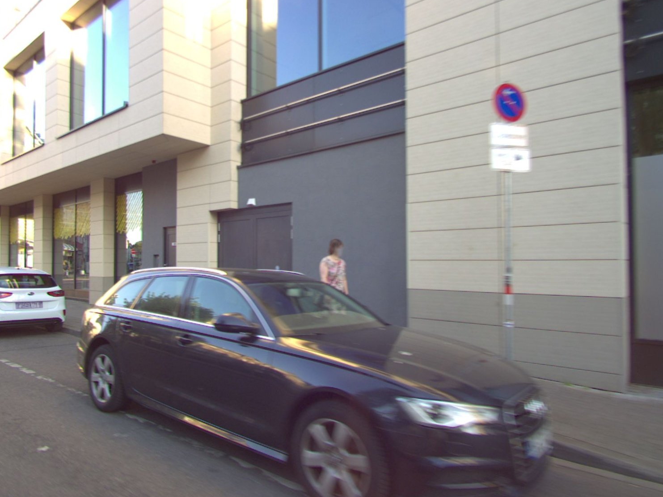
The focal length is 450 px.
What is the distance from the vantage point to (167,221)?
11001mm

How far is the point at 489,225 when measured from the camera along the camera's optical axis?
6.24 metres

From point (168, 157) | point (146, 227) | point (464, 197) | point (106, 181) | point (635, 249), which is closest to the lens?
point (635, 249)

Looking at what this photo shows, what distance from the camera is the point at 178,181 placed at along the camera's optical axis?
1044cm

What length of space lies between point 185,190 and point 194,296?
5.35m

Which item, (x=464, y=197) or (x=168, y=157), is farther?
(x=168, y=157)

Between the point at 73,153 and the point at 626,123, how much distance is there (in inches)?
461

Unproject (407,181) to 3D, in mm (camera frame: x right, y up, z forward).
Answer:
(1174, 1019, 7174)

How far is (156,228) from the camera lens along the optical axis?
11.3 metres

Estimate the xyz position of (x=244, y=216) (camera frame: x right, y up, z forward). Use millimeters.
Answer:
(-1883, 671, 9416)

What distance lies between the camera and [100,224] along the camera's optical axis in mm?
13048

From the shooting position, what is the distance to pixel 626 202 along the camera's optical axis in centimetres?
539

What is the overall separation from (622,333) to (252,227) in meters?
6.39

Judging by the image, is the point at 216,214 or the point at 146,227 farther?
the point at 146,227

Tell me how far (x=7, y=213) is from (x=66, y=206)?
5.85 meters

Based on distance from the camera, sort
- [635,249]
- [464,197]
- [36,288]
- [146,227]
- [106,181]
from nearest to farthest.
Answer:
[635,249], [464,197], [36,288], [146,227], [106,181]

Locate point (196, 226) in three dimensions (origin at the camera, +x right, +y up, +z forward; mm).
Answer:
(-3092, 490, 9942)

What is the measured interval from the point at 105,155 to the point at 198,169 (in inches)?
99.5

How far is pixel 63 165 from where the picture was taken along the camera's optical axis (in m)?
11.6

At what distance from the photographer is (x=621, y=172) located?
5.44 meters

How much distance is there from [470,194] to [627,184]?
1.73m

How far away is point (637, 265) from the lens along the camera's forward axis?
18.1 ft

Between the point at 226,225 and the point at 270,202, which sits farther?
the point at 226,225
